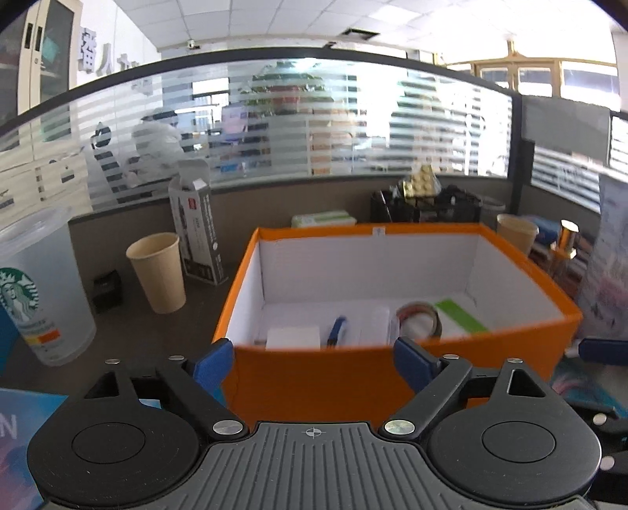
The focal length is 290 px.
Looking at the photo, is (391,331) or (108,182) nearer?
(391,331)

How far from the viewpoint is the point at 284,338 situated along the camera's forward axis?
28.1cm

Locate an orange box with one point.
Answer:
(393, 377)

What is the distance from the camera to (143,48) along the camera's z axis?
2.42 metres

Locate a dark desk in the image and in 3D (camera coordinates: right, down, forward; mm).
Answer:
(130, 326), at (-249, 75, 333)

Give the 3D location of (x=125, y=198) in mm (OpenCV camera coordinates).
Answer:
(-303, -115, 387)

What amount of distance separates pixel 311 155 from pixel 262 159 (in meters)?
0.08

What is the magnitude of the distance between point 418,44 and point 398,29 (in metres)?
0.88

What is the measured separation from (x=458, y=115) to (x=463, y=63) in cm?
497.4

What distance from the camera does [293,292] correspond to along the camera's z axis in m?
0.37

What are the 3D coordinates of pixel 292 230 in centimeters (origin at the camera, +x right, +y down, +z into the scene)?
(-2.6, -4.6, 32.5)

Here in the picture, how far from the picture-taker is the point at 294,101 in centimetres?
39.4

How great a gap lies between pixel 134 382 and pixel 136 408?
0.88 inches

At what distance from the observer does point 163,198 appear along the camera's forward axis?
39.9 cm

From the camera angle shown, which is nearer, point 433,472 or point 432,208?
point 433,472

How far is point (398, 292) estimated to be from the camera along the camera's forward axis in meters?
0.37

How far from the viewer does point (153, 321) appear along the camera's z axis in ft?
1.13

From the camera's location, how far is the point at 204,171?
0.36 m

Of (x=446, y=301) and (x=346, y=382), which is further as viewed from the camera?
(x=446, y=301)
